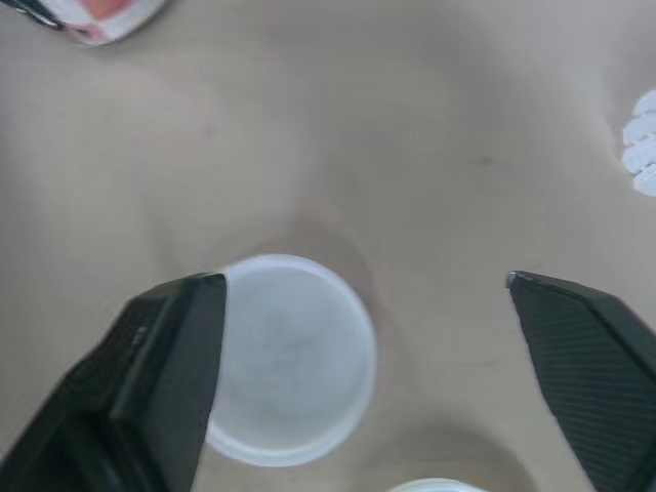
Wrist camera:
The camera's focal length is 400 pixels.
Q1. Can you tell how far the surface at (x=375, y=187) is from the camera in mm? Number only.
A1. 150

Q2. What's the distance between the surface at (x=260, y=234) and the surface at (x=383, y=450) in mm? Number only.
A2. 82

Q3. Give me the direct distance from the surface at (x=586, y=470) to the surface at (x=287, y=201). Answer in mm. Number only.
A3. 115

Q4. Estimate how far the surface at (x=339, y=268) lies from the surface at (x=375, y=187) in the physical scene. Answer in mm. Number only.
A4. 34

